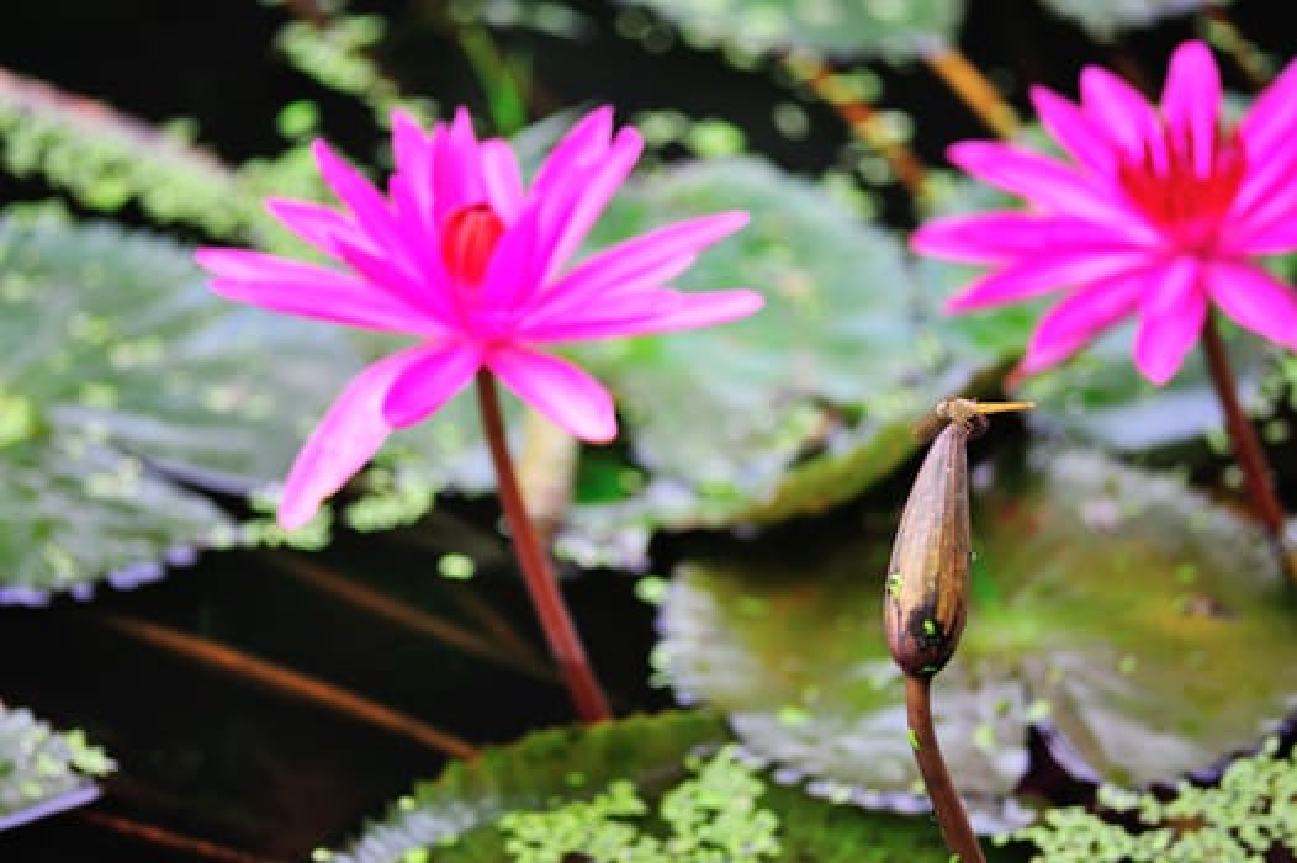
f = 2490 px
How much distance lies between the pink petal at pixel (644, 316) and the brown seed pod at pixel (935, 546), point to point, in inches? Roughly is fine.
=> about 5 inches
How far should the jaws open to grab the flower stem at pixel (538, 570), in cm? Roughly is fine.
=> about 1 centimetre
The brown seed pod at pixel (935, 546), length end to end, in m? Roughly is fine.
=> about 0.07 metres
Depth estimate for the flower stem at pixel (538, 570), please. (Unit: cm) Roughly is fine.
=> about 78 centimetres
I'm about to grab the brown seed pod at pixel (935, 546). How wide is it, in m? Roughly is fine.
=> about 0.02 metres
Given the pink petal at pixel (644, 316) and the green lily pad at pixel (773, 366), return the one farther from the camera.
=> the green lily pad
